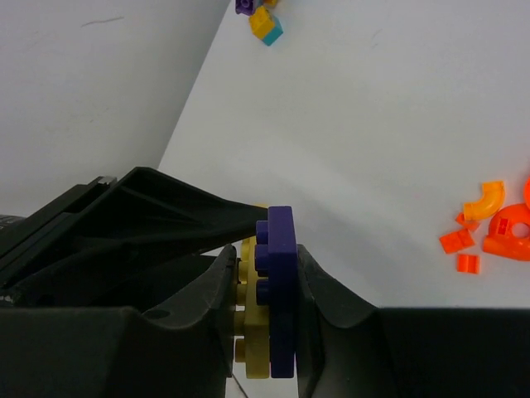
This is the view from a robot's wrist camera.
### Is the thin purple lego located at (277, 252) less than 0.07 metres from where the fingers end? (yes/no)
yes

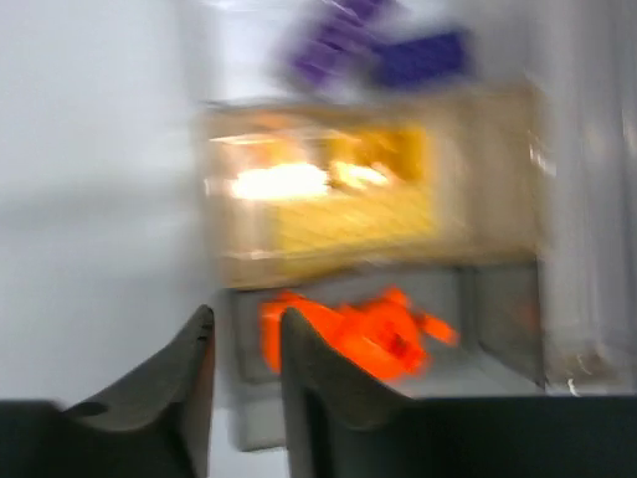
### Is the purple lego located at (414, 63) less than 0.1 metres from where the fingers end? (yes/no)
no

